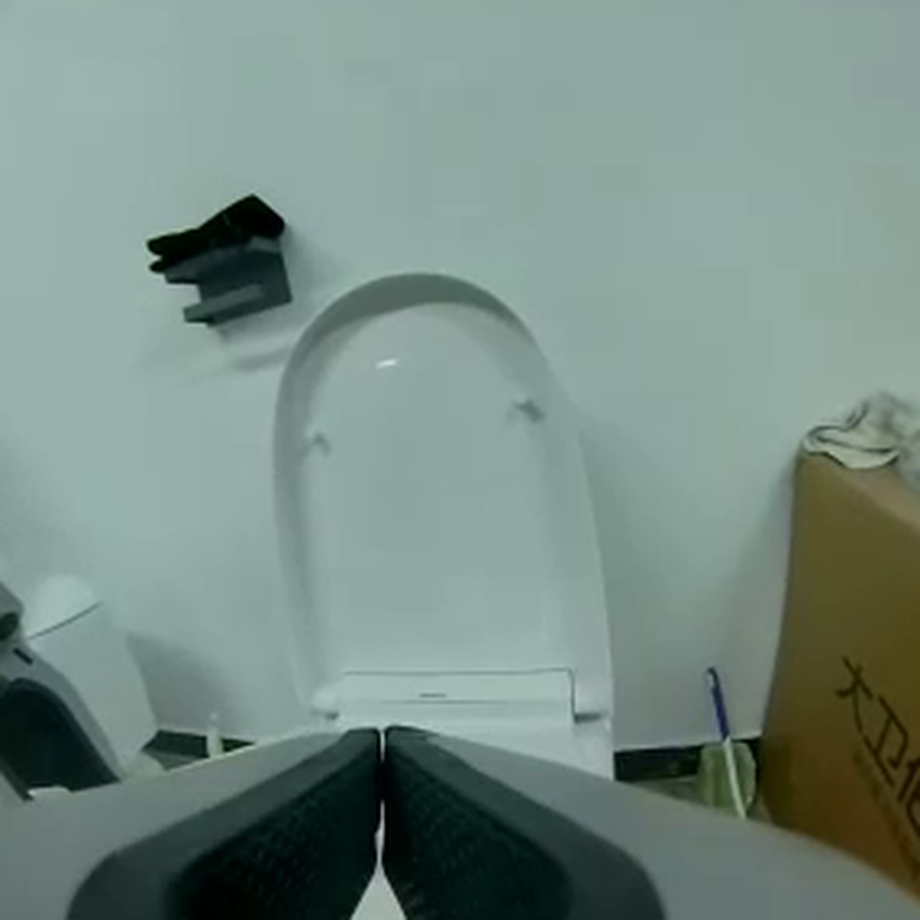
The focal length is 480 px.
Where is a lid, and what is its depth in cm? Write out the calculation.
Location: (434, 518)
Edges: (417, 274), (450, 673)
Span in the image = sqrt((450 - 417)^2 + (673 - 274)^2) = 400 px
Physical span: about 47.9 cm
Depth = focal length * physical span / span in the image = 480 * 47.9 / 400 = 57.5 cm
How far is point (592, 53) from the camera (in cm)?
51.5
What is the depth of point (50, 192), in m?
0.793
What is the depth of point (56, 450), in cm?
97.4
